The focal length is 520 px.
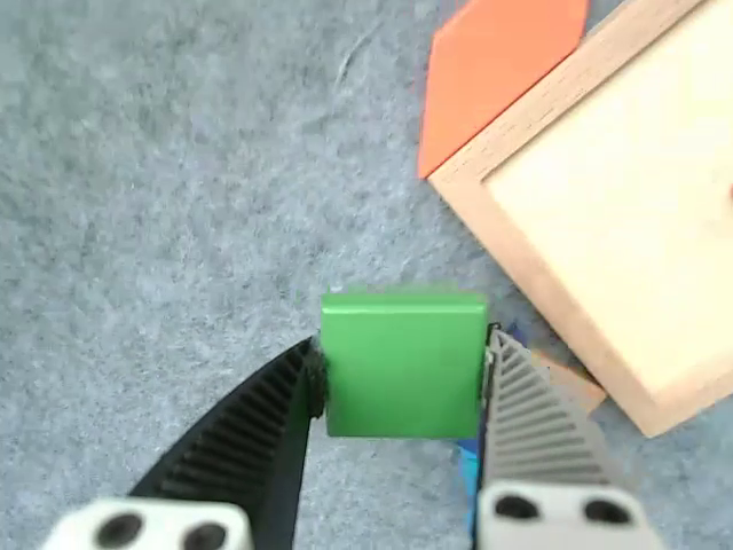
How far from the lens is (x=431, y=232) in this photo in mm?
156

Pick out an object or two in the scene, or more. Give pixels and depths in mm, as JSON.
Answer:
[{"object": "wooden tray", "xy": [550, 288], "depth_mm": 154}]

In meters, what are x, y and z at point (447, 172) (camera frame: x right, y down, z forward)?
(0.022, -0.028, 0.139)

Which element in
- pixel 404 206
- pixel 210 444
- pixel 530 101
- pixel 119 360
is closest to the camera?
pixel 210 444

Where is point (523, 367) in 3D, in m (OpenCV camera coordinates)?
(0.033, 0.019, 0.109)

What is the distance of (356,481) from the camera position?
201mm

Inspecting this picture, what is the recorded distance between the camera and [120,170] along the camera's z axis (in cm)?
14.8

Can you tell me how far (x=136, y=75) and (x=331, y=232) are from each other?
6.7 cm

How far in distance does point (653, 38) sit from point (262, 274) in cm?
12.1

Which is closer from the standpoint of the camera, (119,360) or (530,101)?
(530,101)

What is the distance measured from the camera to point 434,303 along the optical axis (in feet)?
0.379

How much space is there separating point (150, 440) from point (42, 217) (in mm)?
89

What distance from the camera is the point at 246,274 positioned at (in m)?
0.162

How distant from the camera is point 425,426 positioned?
0.405 feet

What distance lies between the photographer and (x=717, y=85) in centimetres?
13.5

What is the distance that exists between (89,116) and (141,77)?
0.019 metres

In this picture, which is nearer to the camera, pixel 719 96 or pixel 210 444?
pixel 210 444

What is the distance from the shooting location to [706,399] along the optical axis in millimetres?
171
